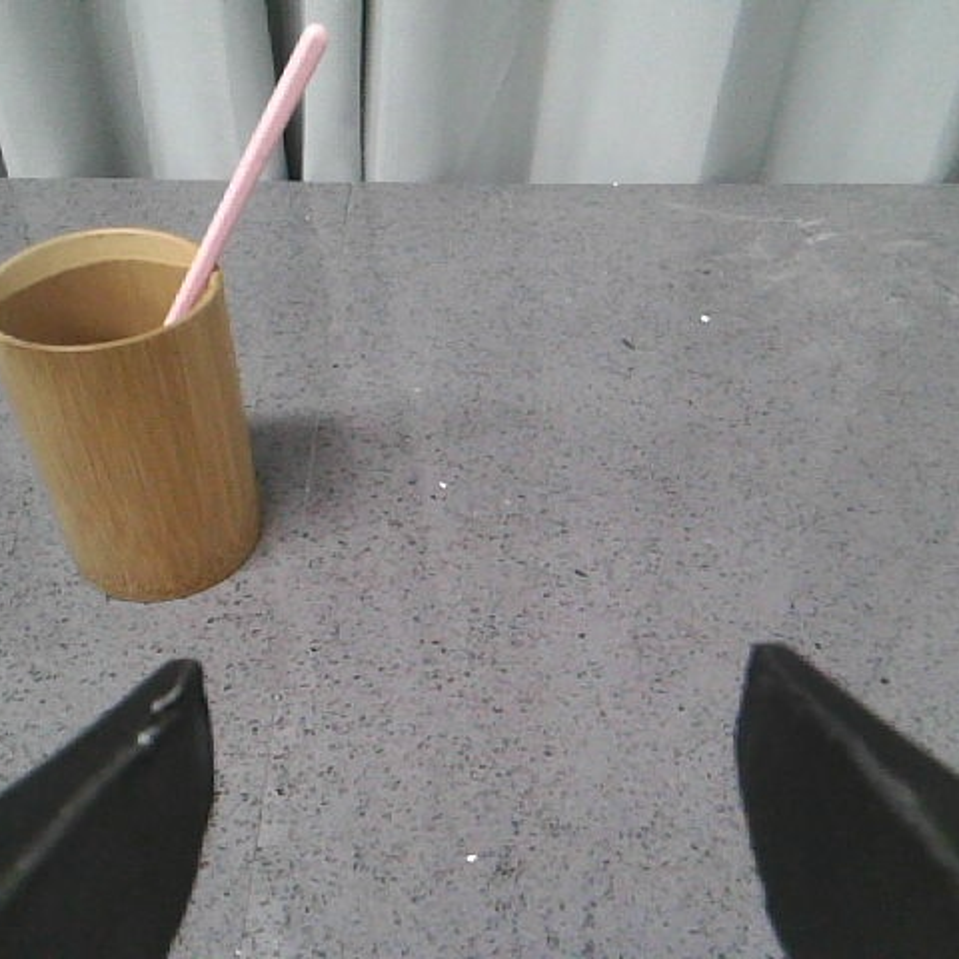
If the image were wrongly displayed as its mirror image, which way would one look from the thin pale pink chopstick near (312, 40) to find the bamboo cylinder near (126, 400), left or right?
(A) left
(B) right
B
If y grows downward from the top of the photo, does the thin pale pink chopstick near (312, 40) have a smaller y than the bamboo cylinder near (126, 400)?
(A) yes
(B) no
A
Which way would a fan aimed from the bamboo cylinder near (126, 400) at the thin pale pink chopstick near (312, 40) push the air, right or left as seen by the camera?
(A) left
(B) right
B
